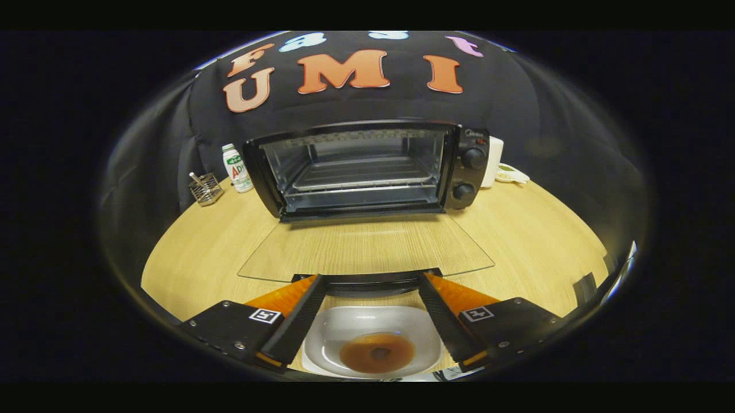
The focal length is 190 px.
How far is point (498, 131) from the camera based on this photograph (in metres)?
0.71

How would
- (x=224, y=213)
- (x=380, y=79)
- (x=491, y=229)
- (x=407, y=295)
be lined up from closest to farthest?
(x=407, y=295), (x=491, y=229), (x=224, y=213), (x=380, y=79)

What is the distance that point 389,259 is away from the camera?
0.27 meters

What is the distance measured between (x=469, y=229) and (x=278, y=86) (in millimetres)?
956

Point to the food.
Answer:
[376,353]

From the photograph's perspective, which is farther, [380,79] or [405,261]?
[380,79]

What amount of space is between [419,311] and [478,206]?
302 millimetres

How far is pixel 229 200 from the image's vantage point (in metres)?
0.48

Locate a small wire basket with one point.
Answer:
[205, 188]

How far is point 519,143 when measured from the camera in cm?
71.4

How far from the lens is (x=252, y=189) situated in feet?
1.77

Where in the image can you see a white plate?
(344, 329)

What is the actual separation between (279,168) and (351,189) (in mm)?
140

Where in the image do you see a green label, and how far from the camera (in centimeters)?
(236, 168), 46.6 centimeters

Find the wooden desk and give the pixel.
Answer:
[533, 241]

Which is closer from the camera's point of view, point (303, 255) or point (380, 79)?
point (303, 255)

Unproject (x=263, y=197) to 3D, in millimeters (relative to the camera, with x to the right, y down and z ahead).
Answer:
(-193, -35, 292)

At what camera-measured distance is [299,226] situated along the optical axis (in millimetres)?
345

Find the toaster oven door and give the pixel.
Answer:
(368,246)

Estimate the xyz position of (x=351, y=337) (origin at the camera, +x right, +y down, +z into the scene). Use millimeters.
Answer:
(-24, 164, 171)

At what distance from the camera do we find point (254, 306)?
0.09 m

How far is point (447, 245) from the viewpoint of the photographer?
0.932 ft

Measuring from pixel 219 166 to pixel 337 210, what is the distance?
41.92 inches
